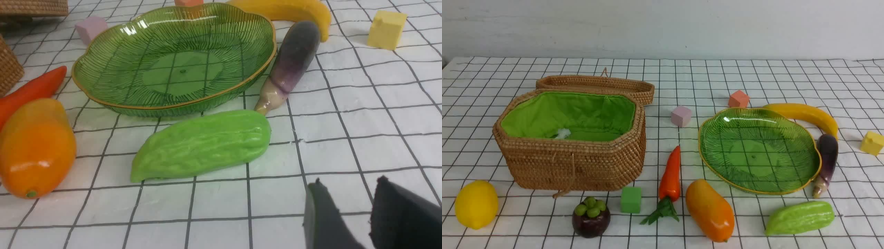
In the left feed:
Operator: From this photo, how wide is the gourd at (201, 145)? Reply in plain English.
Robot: Measured across, the gourd at (201, 145) comes to 2 inches.
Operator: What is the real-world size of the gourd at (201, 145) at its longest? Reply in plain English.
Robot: In the real world, the longest dimension of the gourd at (201, 145) is about 5 inches.
